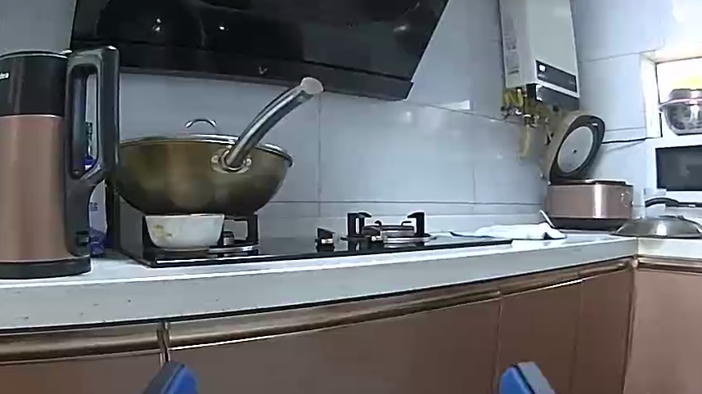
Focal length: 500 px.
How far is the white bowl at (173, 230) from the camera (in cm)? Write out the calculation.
True size ≈ 10.3 cm
Edges: (148, 233), (222, 231)
Size in pixels = √((222 − 148)² + (233 − 231)²) = 74 px
Depth = focal length × true size / size in pixels = 500 × 10.3 / 74 = 69.6 cm
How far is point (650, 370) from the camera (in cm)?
113.6
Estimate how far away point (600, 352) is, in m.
1.099
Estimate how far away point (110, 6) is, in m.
0.827
